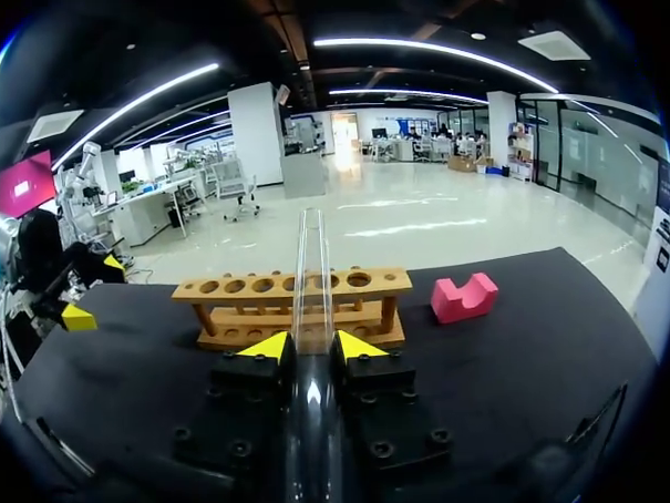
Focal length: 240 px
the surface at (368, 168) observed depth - 5.18 m
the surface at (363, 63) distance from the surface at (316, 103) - 1.93 m
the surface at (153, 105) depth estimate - 3.14 m
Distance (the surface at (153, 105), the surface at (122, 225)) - 2.92 m
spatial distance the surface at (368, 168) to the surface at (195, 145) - 4.58 m
